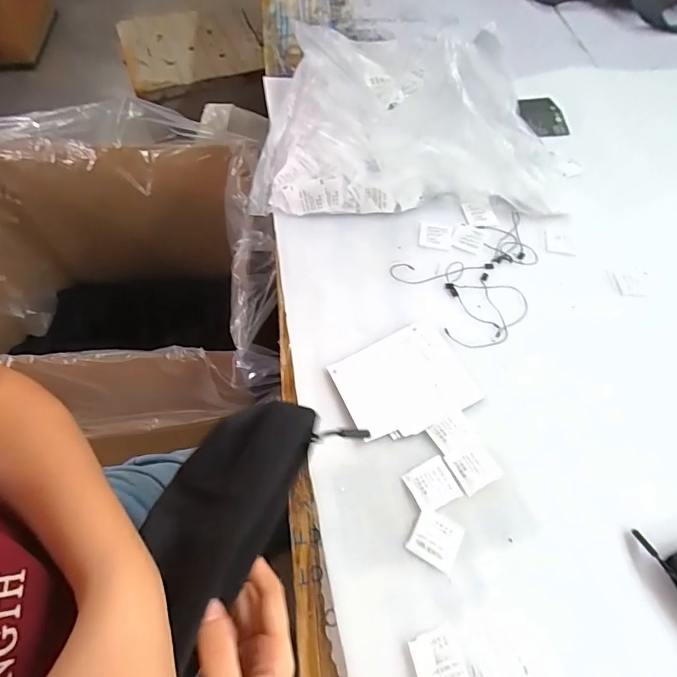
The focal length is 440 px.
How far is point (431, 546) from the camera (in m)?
0.376
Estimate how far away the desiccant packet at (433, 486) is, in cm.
40.2
